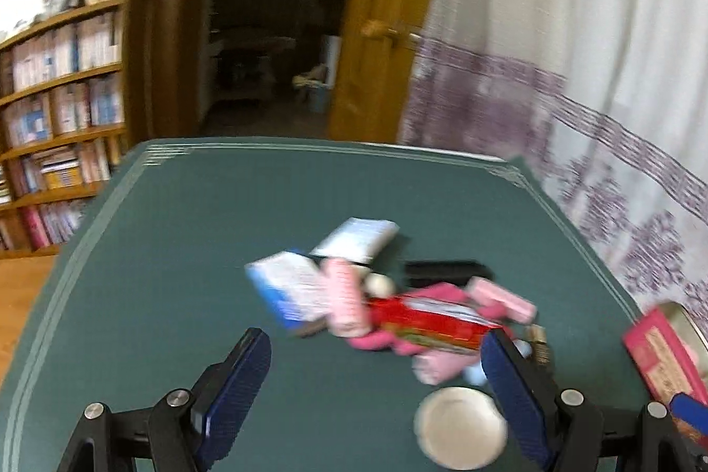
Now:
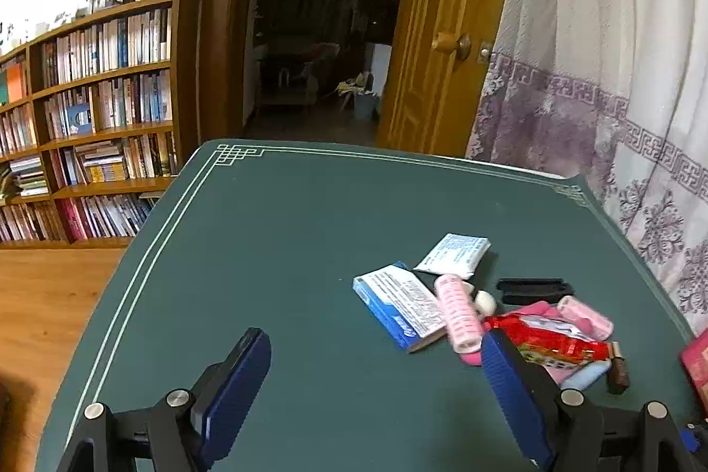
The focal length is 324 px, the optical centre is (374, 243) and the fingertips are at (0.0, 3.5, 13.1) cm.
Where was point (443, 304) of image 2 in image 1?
[331, 288]
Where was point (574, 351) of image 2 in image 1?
[472, 335]
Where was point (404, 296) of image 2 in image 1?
[292, 280]
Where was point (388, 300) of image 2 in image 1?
[274, 285]
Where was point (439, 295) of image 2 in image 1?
[328, 279]
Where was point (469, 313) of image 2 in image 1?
[354, 296]
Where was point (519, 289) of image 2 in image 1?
[425, 272]
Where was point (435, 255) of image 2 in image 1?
[331, 239]
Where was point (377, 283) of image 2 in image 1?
[266, 268]
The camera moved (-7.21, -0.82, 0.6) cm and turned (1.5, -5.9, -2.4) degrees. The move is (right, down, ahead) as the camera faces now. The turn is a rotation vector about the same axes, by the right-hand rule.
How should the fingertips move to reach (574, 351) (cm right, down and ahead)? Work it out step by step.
Match in image 1: (472, 335)
Lens distortion: too large to triangulate
Depth ≈ 21.7 cm
Right of the camera ≈ 16.4 cm
Down from the camera ≈ 8.8 cm
From the fingertips = (right, down, depth) − fingertips = (16.4, 8.8, 21.7) − (0.0, 3.5, 13.1) = (16.4, 5.3, 8.6) cm
Between the fingers? no
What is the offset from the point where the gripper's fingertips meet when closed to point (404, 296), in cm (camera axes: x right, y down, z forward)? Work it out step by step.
Match in image 1: (292, 280)
Lens distortion: small
With the camera's turn undone = (292, 280) rotated by (-1.5, 5.9, 2.4) degrees = (325, 285)
Shift in x = 325 − 404 = -79 px
Pixels from centre = 325 − 374 = -49 px
Depth = (focal length × move right − pixels from centre × move ahead) ÷ shift = (324 × (-7.21) − (-49) × 0.6) ÷ (-79) = (-2336.04 − (-29.4)) ÷ (-79) = -2306.64 ÷ (-79) = 29.2 cm
Right of the camera = (x − centre x) × depth ÷ focal length = (404 − 374) × 29.2 ÷ 324 = 2.7 cm
Down from the camera = (y − centre y) × depth ÷ focal length = (296 − 243) × 29.2 ÷ 324 = 4.8 cm
From the fingertips = (right, down, depth) − fingertips = (2.7, 4.8, 29.2) − (0.0, 3.5, 13.1) = (2.7, 1.3, 16.1) cm
Between the fingers? no
